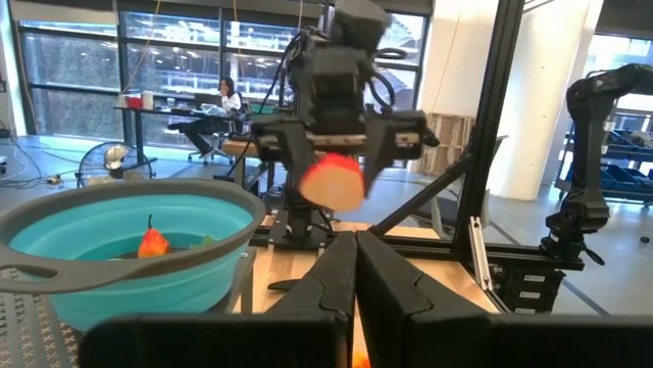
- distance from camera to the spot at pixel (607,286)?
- 231.2 centimeters, roughly.
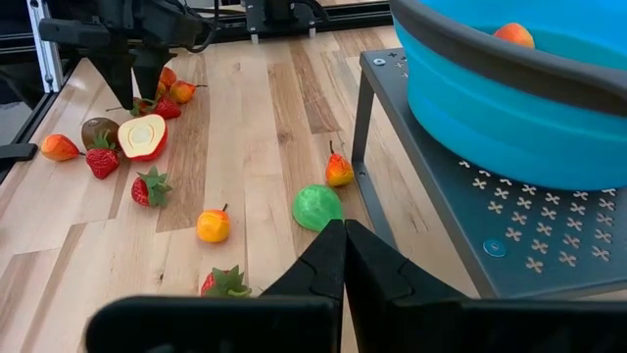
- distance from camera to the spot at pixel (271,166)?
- 37.5 centimeters, roughly.
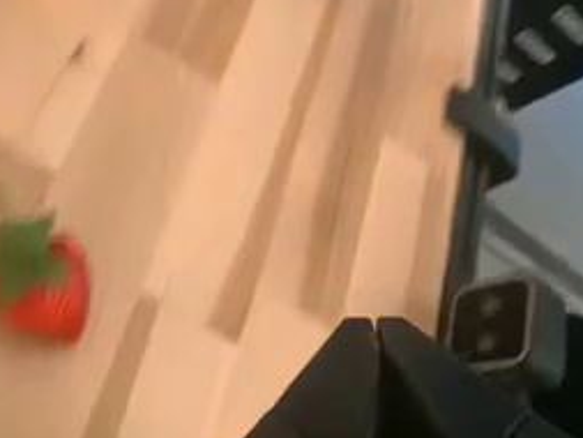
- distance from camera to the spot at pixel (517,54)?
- 70.6 centimeters, roughly.
